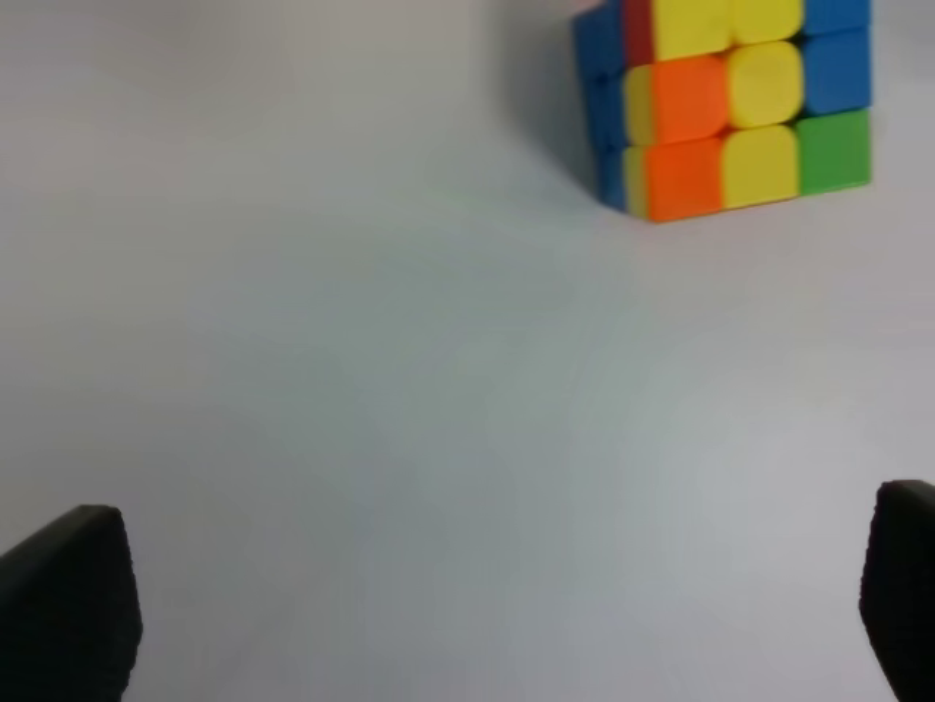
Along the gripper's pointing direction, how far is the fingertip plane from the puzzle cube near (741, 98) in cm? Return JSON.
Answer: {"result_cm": 12.3}
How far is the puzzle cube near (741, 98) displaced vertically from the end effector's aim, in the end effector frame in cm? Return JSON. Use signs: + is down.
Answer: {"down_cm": -4.3}
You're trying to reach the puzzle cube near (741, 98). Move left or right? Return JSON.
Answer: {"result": "right"}
